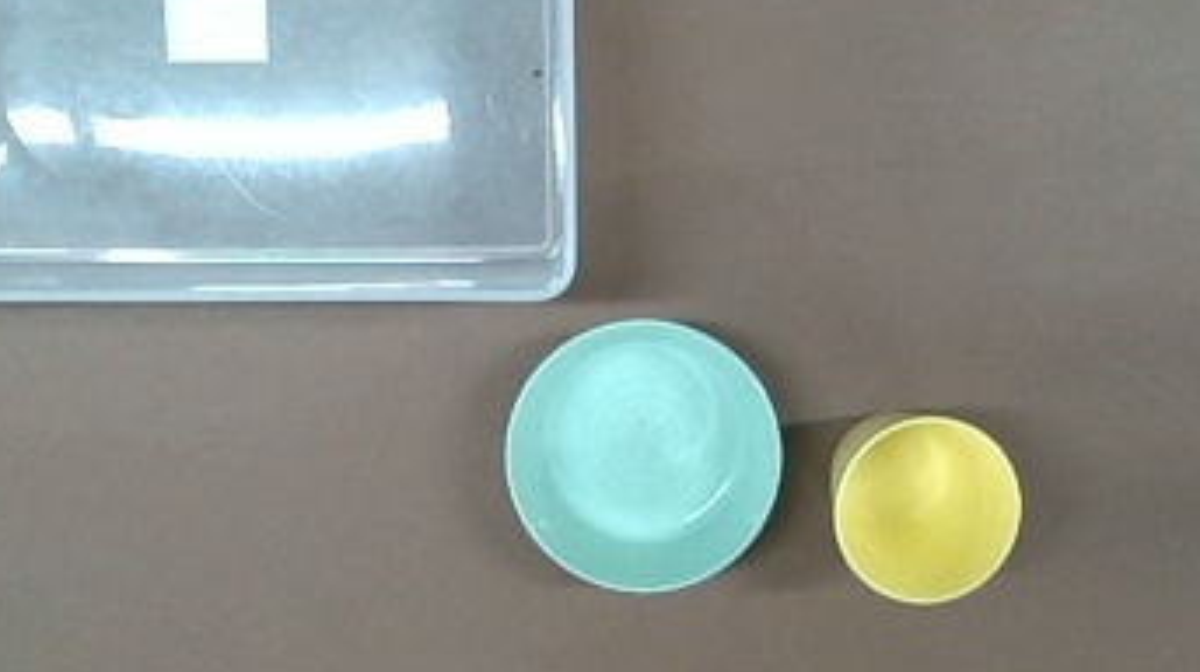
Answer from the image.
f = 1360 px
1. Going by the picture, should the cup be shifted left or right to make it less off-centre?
Left
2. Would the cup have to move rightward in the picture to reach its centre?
No
